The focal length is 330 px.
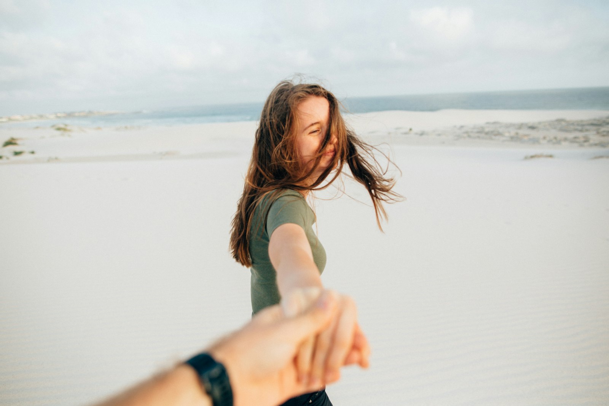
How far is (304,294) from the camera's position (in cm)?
64

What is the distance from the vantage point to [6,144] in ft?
56.1

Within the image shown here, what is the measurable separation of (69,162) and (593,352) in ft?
50.7

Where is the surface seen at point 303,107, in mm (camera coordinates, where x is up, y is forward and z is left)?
(449, 1552, 6)

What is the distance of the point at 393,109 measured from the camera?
49344 millimetres

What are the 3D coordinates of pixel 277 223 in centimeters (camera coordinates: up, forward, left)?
(-8, 122, 10)

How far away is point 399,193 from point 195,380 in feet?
23.2

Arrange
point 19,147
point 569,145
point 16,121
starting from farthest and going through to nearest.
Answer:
point 16,121
point 19,147
point 569,145

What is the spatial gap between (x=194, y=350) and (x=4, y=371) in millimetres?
1488

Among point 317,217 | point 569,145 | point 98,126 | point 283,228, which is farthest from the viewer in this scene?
point 98,126

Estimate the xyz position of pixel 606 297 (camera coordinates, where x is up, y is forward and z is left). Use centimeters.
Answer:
(-103, 362, -330)

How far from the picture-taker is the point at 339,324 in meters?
0.61

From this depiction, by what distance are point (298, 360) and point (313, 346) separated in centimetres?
4

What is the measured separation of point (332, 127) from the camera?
1630 millimetres

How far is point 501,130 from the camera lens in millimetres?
17969

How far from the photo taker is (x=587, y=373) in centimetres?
264

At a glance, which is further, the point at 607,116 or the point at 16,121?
the point at 16,121

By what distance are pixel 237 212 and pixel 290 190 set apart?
482mm

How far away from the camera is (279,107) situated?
5.14 ft

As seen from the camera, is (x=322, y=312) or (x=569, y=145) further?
(x=569, y=145)

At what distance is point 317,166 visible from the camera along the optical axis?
1.57m

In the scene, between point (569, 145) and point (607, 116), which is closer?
point (569, 145)

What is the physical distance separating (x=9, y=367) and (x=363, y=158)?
3.32 metres
